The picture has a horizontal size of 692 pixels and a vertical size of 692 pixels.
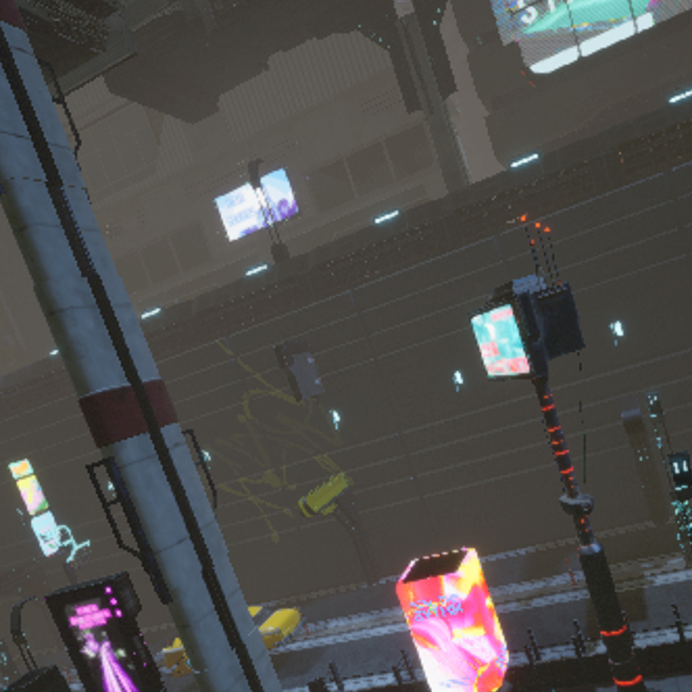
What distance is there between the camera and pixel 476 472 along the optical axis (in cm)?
2589

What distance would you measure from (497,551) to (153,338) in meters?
17.9

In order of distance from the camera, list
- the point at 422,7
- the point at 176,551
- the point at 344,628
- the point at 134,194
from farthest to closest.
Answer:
the point at 134,194
the point at 422,7
the point at 344,628
the point at 176,551

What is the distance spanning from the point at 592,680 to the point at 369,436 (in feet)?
48.0

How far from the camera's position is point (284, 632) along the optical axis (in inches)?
852

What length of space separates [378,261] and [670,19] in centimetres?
1792

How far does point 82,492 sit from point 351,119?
2619cm

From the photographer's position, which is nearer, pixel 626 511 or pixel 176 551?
pixel 176 551

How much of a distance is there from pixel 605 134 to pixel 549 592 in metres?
16.2

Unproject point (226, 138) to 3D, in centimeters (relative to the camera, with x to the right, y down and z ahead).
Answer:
(-713, -1237, 4557)

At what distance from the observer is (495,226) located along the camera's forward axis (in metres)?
25.6

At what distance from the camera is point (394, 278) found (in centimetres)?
2649

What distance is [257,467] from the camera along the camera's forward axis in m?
29.7

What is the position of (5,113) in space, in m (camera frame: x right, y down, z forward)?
(-6.73, -4.45, 15.26)

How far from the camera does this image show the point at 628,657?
12.8 m

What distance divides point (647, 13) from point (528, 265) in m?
15.7

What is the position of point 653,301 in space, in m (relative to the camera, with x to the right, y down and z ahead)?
(10.97, -1.49, 23.30)

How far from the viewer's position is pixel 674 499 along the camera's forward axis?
18.8m

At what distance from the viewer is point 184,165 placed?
4684cm

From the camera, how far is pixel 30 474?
3342 centimetres

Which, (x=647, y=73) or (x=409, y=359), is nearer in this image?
(x=409, y=359)

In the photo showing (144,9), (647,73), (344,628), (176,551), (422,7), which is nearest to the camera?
(176,551)

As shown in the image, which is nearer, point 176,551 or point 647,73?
point 176,551
